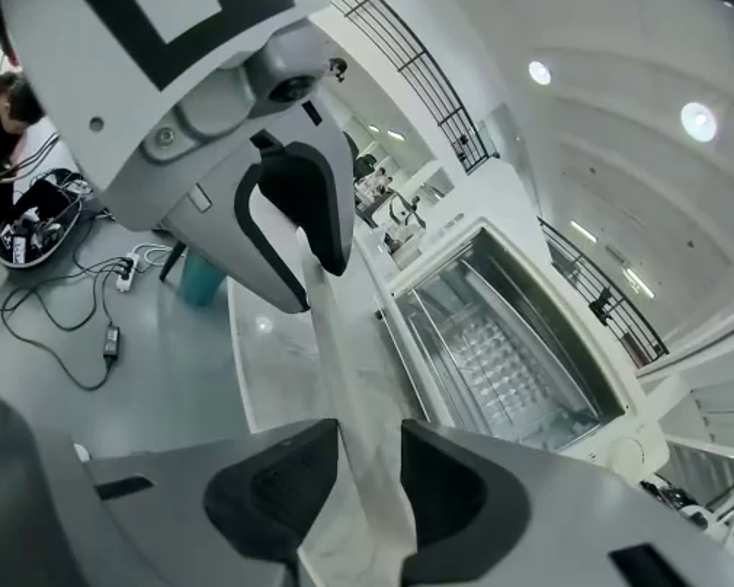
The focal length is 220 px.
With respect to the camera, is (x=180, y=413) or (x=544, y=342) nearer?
(x=544, y=342)

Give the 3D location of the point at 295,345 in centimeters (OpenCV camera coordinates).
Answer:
(-7.3, 5.2, 21.4)

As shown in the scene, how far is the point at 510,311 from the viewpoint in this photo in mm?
270

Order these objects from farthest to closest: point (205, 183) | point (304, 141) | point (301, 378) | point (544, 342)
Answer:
point (544, 342) → point (301, 378) → point (304, 141) → point (205, 183)

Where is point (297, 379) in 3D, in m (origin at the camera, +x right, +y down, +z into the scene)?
(-0.065, 0.080, 0.189)

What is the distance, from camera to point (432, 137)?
423.6 cm

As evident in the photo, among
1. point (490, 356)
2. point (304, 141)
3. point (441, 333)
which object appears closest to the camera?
point (304, 141)

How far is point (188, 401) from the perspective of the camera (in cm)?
59.6

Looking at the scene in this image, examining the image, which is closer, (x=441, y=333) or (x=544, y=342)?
(x=544, y=342)

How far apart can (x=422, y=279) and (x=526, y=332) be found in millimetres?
186

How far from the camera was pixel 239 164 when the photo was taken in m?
0.08

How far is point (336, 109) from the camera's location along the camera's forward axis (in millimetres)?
4679

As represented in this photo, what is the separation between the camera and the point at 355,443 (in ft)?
0.32

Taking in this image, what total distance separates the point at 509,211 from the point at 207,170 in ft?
16.23

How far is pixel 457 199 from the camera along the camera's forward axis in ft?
14.98

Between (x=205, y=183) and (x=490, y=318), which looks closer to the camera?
(x=205, y=183)

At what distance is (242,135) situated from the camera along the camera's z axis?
76mm

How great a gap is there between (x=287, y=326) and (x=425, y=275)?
24.3 centimetres

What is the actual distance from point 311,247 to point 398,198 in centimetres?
490.1

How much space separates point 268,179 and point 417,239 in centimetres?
489.3

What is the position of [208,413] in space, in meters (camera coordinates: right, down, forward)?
(-0.582, 0.427, 0.626)

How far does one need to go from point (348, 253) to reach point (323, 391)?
14.0 cm

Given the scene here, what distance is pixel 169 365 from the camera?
61.7 cm
